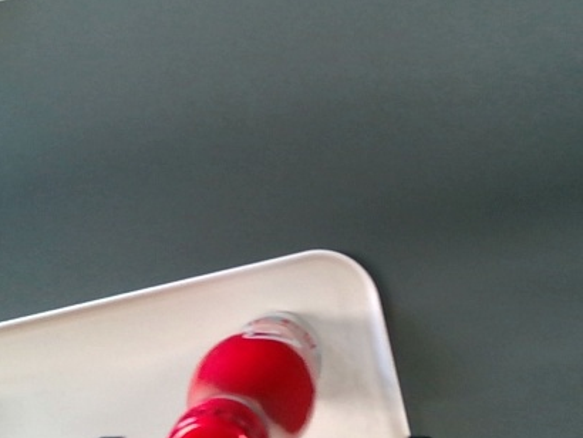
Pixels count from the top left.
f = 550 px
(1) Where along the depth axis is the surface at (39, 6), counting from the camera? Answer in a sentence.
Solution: It's roughly 13.9 inches from the lens.
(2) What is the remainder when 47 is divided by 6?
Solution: The remainder is 5.
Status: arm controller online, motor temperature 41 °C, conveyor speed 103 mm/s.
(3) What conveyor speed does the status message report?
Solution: The reported conveyor speed is 103 mm/s.
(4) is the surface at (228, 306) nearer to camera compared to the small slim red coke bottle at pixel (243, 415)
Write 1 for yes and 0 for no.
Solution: 0
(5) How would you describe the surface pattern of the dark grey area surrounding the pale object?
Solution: The dark grey surface is plain, with no distinct pattern.
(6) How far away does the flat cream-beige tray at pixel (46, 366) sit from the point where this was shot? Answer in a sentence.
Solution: I'd say 12.9 inches.
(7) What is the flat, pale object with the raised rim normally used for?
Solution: It is normally used for holding or carrying items.
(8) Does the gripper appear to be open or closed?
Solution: It appears to be open.
